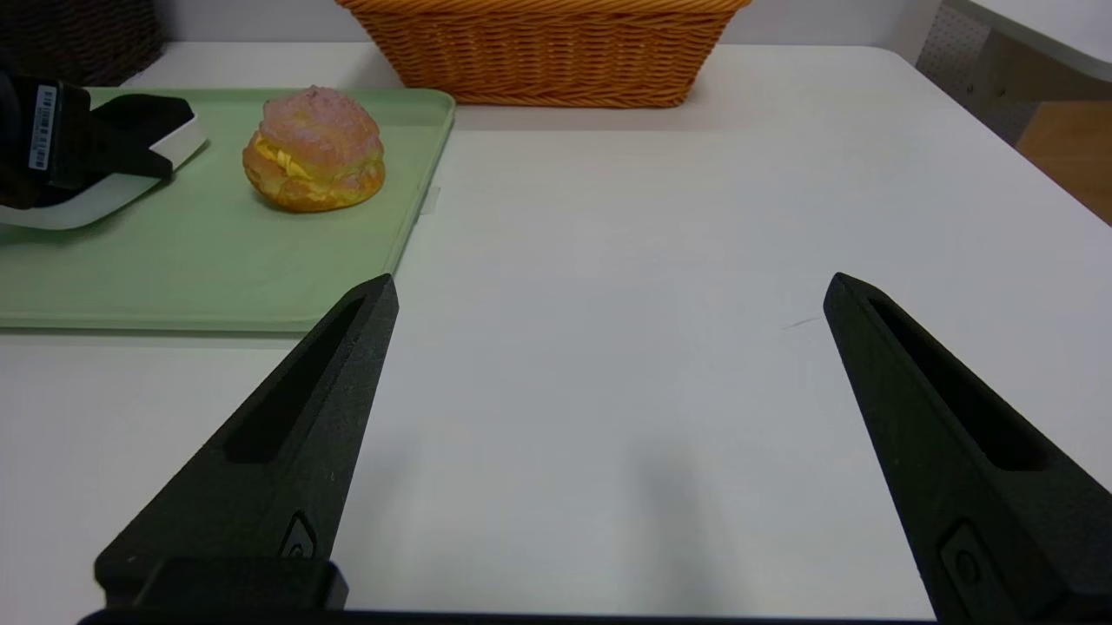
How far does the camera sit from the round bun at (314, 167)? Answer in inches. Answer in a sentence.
Along the camera's viewing axis, the round bun at (314, 167) is 12.5 inches out.

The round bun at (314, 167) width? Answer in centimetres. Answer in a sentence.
Side to side, the width of the round bun at (314, 167) is about 7.8 centimetres.

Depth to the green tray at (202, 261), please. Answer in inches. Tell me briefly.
The depth of the green tray at (202, 261) is 11.9 inches.

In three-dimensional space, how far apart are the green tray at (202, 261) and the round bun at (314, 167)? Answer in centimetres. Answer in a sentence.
In the real scene, the green tray at (202, 261) and the round bun at (314, 167) are separated by 7.8 centimetres, point to point.

